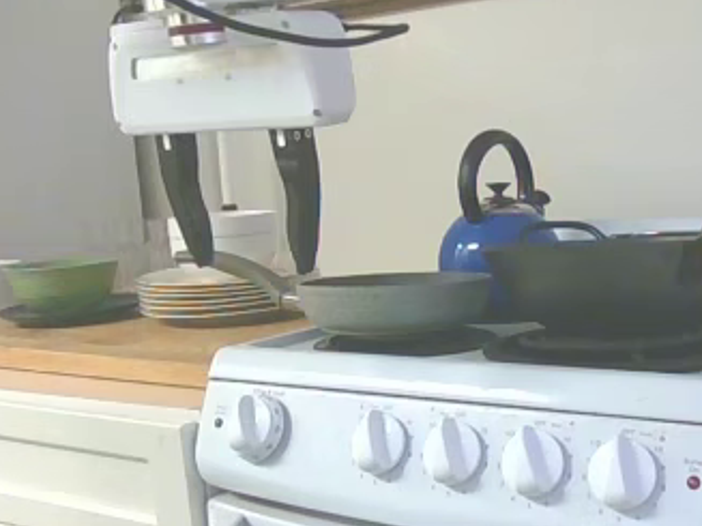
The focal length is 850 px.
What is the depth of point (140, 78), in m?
0.60
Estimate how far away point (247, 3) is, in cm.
52.5
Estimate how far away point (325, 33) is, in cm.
53.3
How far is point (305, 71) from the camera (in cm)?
53.0
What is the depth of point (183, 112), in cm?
59.1
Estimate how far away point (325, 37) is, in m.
0.53
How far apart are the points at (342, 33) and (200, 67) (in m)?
0.11
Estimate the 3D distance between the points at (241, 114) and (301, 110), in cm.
5.1
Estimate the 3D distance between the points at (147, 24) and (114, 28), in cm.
4.9
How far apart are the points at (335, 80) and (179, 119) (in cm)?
13.2
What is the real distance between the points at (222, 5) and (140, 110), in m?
0.12
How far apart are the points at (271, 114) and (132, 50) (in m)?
0.13
